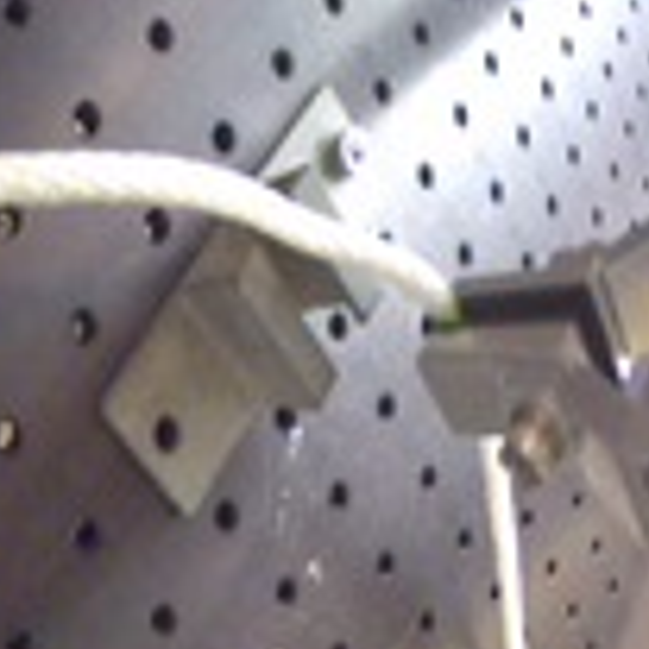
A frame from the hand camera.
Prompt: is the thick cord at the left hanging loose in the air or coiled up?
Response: Loose, not coiled

Prompt: Which sits further from the lens, the surface at column 526, row 626 or the fixture at column 229, row 368? Format: JSON
Response: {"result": "surface at column 526, row 626"}

Prompt: I want to know how far the surface at column 368, row 444 is from the camera. Give it in centimetres. Format: JSON
Response: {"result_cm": 18.6}

Prompt: is the surface at column 204, row 122 nearer to camera compared to the surface at column 406, row 406
Format: JSON
Response: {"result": true}

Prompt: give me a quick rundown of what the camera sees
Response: A metal plate with a grid of round holes fills the background, with a bright glare toward the upper right. An angular grey metal bracket sits on it, and a pale cord curves across from the left to a blocky metal part on the right. A second thin pale strand runs down below that part.

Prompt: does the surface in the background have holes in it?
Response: Yes, lots of them

Prompt: Which is the closer of the two, the surface at column 160, row 356 or the surface at column 437, row 576? Format: JSON
Response: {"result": "surface at column 160, row 356"}

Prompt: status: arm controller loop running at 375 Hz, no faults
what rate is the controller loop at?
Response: 375 Hz

